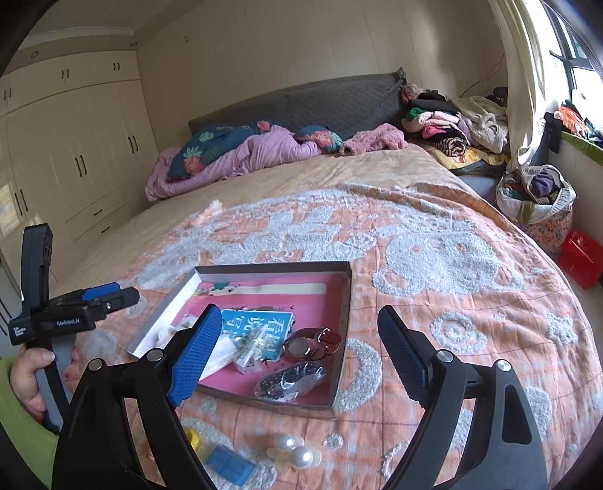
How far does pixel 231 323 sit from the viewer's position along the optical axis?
32.3 centimetres

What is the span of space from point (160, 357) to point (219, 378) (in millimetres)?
213

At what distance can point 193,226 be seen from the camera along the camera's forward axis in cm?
73.7

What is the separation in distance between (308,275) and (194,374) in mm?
299

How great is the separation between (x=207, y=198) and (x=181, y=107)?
190.3 cm

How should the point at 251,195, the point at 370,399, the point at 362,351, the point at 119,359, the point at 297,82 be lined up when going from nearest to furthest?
the point at 370,399, the point at 362,351, the point at 119,359, the point at 251,195, the point at 297,82

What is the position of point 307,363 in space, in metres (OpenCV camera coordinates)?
(0.008, 0.116, 0.211)

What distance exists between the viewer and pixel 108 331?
337mm

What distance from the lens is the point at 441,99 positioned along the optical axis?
4.156 ft

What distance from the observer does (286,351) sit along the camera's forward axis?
0.850ft

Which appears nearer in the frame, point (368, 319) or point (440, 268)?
point (368, 319)

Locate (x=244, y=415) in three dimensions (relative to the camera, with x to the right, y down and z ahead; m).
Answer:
(-0.061, 0.183, 0.199)

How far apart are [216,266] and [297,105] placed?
185.8 cm

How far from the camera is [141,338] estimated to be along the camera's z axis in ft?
0.922

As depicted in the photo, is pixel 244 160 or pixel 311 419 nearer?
pixel 311 419

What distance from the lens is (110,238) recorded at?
1061 mm

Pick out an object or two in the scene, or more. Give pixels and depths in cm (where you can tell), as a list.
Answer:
- basket (534, 203)
- brown-strapped watch (305, 345): 26.1 cm

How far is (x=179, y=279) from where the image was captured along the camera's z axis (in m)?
0.464
